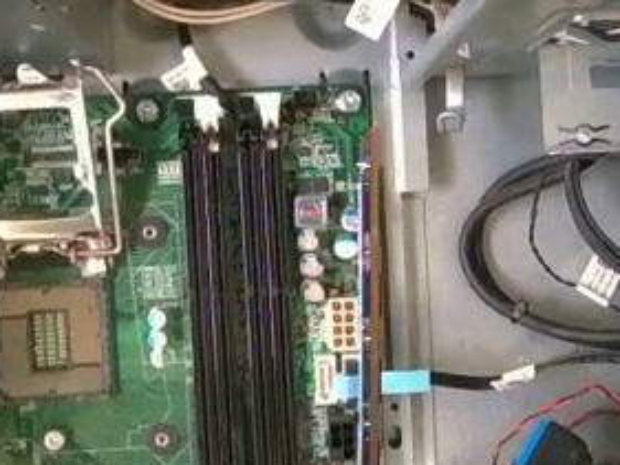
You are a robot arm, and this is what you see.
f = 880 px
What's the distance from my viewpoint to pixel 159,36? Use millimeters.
Approx. 322 mm

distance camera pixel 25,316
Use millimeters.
Approx. 310 mm

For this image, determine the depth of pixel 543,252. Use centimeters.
Approx. 33.1 cm

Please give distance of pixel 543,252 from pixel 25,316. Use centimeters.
Approx. 19.3 cm

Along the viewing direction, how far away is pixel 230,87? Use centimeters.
Approx. 32.4 cm

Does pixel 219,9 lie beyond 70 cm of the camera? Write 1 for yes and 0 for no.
0

